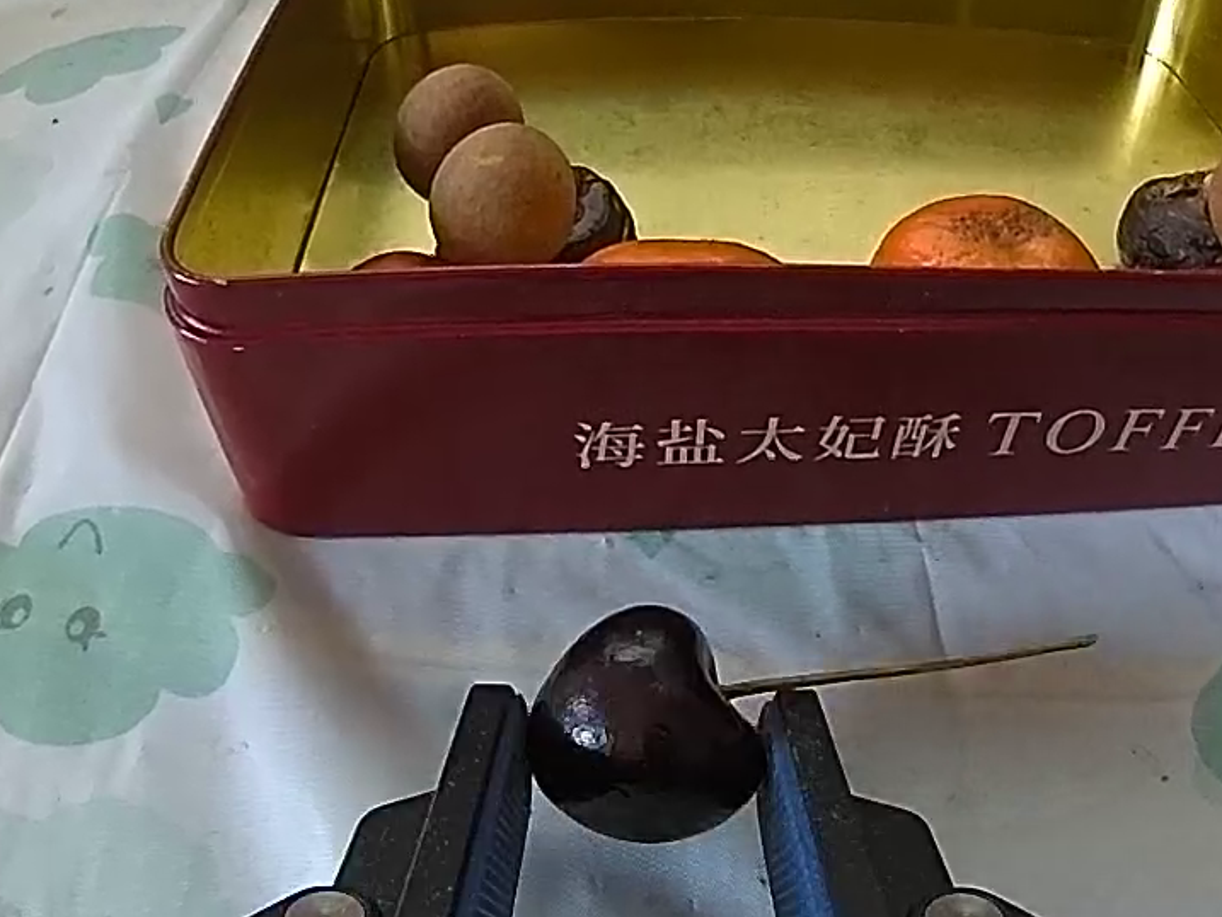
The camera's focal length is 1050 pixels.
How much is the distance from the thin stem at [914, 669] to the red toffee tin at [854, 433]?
Straight line: 1.4 inches.
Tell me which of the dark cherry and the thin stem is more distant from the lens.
The thin stem, by depth.
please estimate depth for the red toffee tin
Roughly 5.9 inches from the viewpoint.
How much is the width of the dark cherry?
Looks like 0.9 inches.
